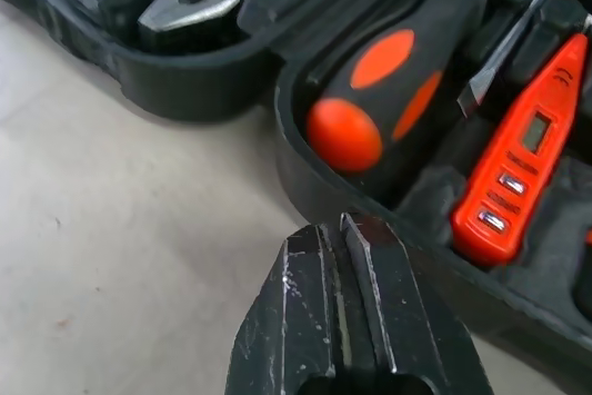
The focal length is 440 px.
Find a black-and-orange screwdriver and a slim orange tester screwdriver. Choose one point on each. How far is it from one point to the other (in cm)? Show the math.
Black-and-orange screwdriver: pixel (371, 106), depth ≈ 11.5 cm
Slim orange tester screwdriver: pixel (511, 174), depth ≈ 11.7 cm
Gap across the image ≈ 4.2 cm
Depth gap = 11.7 - 11.5 = 0.2 cm
Straight-line distance = √(gap across the image² + depth gap²) = √(4.2² + 0.2²) = 4.2 cm
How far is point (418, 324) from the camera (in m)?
0.061
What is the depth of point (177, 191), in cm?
11.8
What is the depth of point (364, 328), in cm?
6.4
